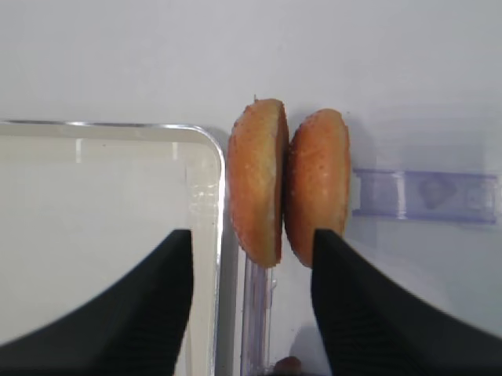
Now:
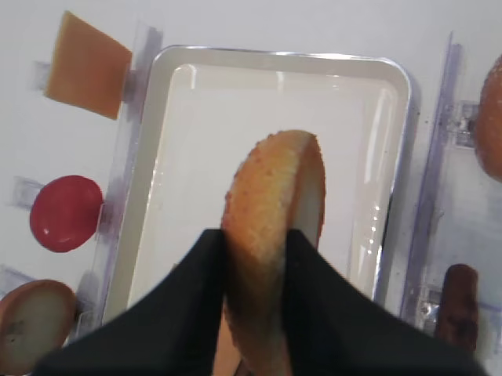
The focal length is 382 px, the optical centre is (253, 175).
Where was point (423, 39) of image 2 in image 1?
[230, 94]
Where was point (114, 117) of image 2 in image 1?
out of view
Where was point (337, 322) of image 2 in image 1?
on the gripper
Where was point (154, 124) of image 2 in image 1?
out of view
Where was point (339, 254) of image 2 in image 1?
hidden
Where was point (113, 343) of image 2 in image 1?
on the gripper
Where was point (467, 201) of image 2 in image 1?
[296, 267]
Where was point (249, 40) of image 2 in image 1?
[40, 100]
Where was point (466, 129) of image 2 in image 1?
hidden
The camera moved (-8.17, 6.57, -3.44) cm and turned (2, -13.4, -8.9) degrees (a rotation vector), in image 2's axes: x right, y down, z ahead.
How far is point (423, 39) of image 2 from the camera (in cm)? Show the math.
In image 1: (230, 94)
Lens distortion: small
With the camera's turn undone = (230, 94) rotated by (-2, 13.4, 8.9) degrees = (332, 111)
Parallax in x = 332 - 423 = -91 px
Pixels from centre = 332 - 253 = 79 px
Depth = (focal length * move right - pixels from centre * move ahead) / parallax = (382 * (-8.17) - 79 * (-3.44)) / (-91) = (-3120.94 - (-271.76)) / (-91) = -2849.18 / (-91) = 31.3 cm
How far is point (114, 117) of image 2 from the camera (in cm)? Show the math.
In image 1: out of view, so can't triangulate
Depth by eye: about 42.8 cm
